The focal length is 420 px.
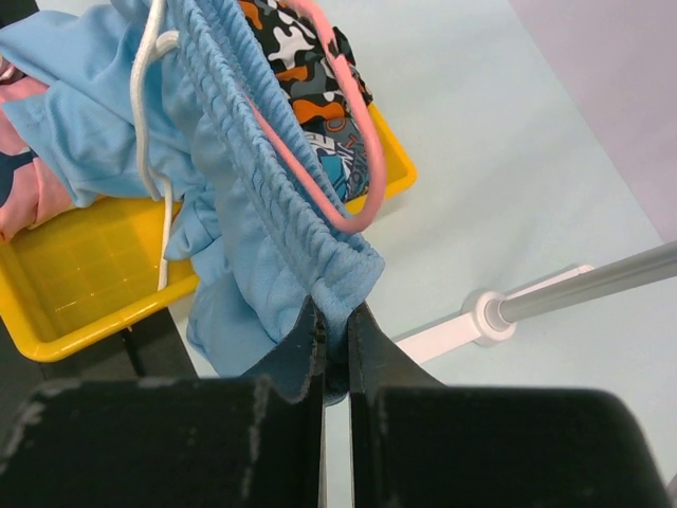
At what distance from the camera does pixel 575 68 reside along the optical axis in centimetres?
67.4

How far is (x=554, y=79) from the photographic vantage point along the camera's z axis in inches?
27.05

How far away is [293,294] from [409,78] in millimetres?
501

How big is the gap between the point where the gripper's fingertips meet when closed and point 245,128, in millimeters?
69

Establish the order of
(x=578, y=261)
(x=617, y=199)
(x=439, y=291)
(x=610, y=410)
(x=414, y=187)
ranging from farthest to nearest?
1. (x=617, y=199)
2. (x=578, y=261)
3. (x=414, y=187)
4. (x=439, y=291)
5. (x=610, y=410)

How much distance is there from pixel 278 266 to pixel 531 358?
1.394 feet

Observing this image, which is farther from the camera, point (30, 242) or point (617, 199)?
point (617, 199)

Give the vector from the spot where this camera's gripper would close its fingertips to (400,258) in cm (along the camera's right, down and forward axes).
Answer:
(6.6, -1.4, 32.2)

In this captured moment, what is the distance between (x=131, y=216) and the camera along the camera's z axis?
0.380 m

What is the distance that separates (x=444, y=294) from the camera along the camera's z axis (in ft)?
1.562

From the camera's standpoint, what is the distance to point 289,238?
136 millimetres

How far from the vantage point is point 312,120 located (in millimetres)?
401

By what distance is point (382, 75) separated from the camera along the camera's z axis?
0.554 meters

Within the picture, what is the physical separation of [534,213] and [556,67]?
30.9 cm

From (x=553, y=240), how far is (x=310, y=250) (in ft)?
1.738

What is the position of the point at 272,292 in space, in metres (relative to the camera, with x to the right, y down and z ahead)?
(-0.029, 0.015, 0.169)

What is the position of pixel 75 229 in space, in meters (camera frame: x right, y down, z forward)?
(-0.235, -0.024, 0.360)

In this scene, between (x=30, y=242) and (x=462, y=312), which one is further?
(x=462, y=312)

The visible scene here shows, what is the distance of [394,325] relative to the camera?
44.2cm

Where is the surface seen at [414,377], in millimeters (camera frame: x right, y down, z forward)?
(13, 23, 79)

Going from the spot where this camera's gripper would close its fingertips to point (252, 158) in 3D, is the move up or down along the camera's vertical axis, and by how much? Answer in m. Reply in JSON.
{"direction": "up", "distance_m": 0.051}

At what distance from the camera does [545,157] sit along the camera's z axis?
0.615 metres

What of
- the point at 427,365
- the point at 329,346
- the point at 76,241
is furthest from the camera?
the point at 427,365

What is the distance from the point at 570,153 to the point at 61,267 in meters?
0.682

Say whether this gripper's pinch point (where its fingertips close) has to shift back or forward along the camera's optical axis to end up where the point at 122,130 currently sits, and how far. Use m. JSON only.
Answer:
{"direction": "forward", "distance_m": 0.170}

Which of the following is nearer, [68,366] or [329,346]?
[329,346]

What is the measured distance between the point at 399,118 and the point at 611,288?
0.328m
